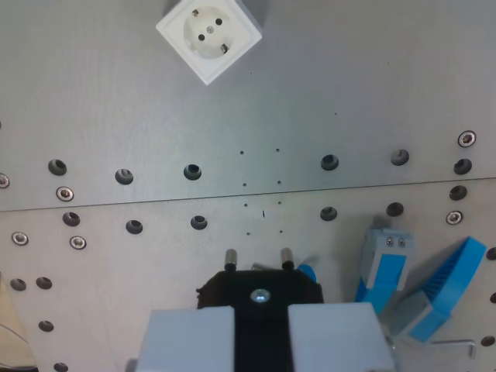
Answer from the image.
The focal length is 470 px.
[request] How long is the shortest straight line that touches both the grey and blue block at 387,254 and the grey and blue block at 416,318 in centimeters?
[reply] 3.8 cm.
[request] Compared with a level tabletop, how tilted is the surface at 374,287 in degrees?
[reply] 9°.
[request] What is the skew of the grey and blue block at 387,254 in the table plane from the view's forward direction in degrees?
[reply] 10°.
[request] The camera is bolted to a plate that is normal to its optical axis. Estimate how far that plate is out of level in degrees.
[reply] 27°.
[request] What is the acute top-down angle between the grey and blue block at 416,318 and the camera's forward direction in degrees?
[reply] 33°.
